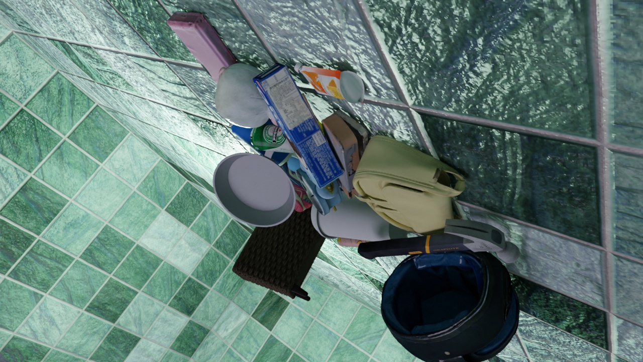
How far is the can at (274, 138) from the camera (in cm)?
91.0
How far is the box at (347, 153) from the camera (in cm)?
86.8
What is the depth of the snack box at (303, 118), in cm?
80.9
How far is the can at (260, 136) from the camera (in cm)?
104.9
